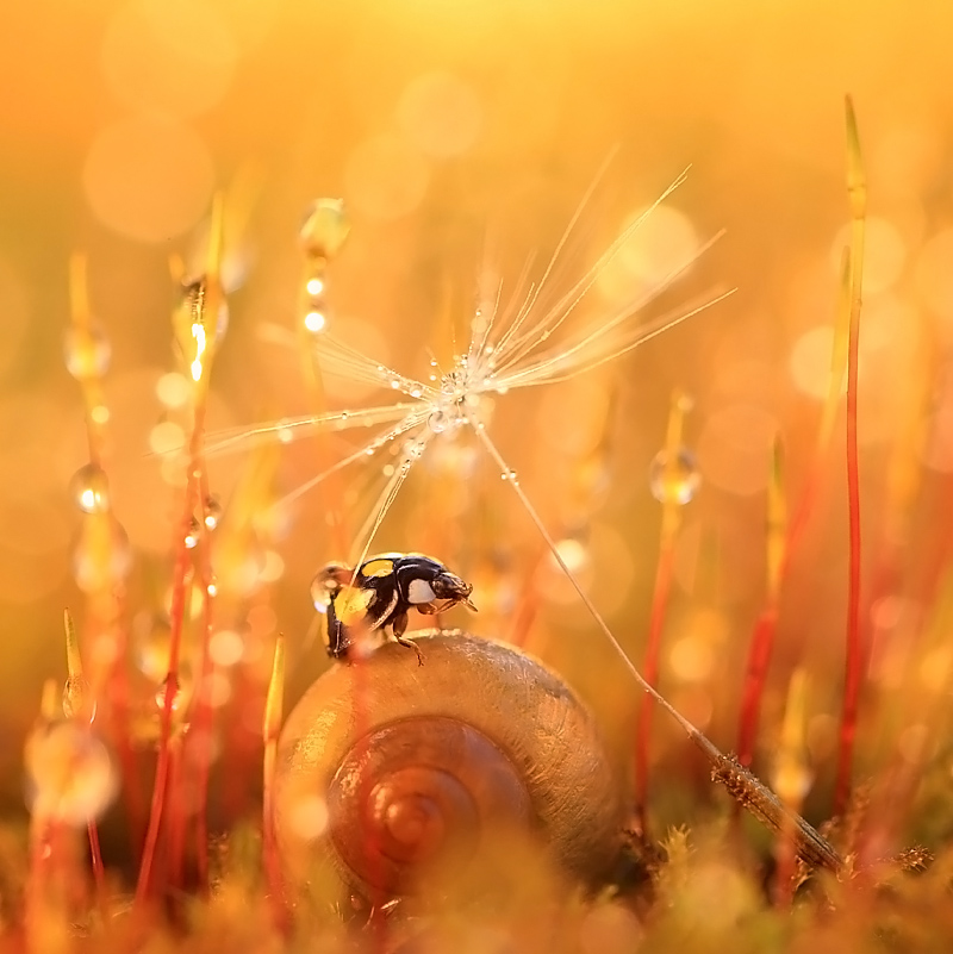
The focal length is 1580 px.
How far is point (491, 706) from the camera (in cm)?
3.9
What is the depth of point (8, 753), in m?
0.050
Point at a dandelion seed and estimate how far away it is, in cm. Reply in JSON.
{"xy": [484, 374], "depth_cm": 4.3}
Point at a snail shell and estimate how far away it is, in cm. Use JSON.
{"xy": [441, 766], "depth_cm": 3.9}
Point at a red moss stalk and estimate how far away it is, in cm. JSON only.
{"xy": [198, 372], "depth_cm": 3.8}
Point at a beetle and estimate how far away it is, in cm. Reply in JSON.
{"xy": [384, 597], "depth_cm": 4.0}
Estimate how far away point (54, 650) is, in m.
0.056
